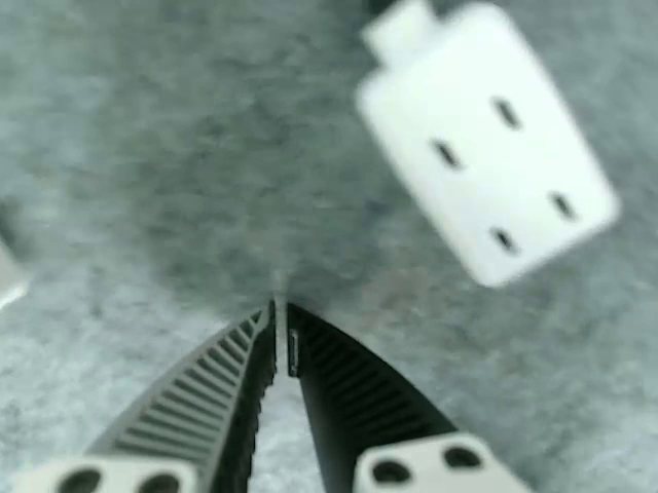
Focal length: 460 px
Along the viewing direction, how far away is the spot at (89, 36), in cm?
It's about 9.2 cm away.
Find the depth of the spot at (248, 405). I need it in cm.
9.4 cm from the camera.
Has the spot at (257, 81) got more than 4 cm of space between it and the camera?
Yes.
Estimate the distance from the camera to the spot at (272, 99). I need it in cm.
Looks like 9.8 cm.
